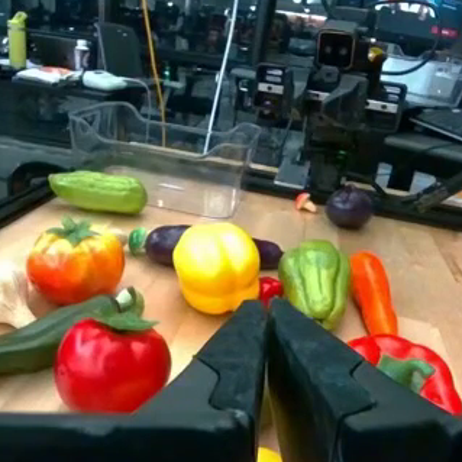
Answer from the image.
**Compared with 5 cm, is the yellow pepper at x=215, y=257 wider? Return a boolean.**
True

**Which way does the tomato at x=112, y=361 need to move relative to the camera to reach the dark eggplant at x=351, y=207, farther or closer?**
farther

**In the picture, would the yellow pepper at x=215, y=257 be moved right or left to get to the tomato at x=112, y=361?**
left

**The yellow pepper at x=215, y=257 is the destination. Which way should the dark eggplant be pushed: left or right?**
left

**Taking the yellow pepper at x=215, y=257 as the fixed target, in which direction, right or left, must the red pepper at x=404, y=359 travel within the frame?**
left

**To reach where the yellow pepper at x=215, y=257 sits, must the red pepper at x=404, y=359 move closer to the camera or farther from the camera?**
farther

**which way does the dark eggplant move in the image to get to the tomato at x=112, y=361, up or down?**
down

